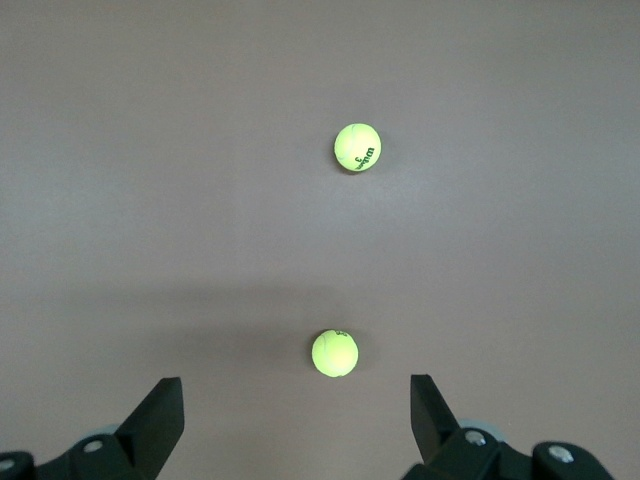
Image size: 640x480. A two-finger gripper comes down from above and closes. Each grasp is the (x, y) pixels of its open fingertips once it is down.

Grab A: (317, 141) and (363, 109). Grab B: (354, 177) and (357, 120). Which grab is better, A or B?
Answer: B

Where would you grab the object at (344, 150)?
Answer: [[330, 135], [382, 162]]

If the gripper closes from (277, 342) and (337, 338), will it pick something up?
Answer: No

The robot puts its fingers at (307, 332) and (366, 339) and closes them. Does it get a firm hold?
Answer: No

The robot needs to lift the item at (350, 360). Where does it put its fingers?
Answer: [[306, 355], [362, 348]]

